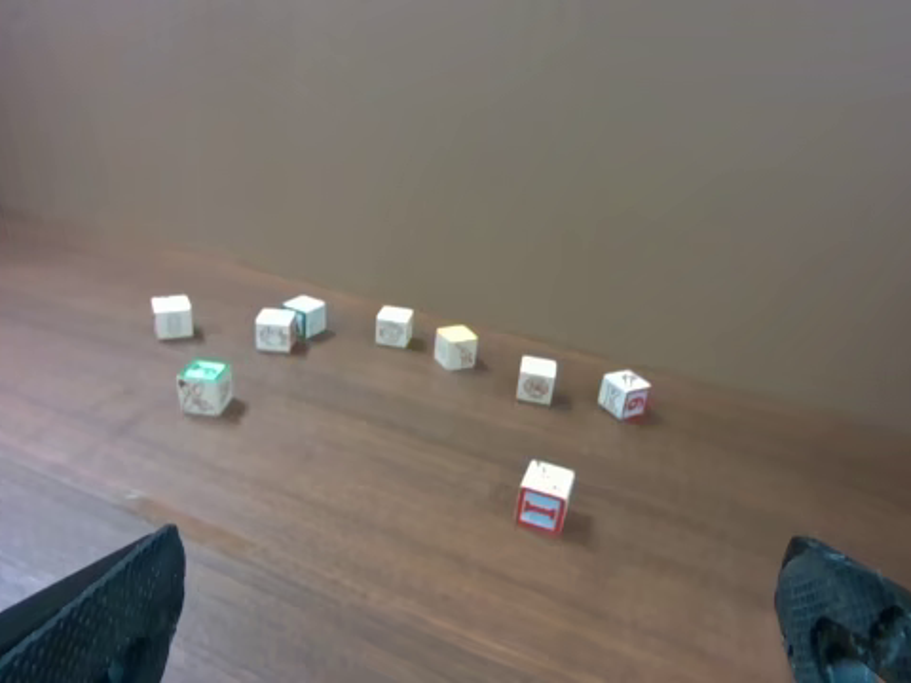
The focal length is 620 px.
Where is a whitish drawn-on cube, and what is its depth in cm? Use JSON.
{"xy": [545, 494], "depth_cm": 37.5}
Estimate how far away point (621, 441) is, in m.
0.489
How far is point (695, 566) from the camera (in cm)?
37.0
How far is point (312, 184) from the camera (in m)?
0.685
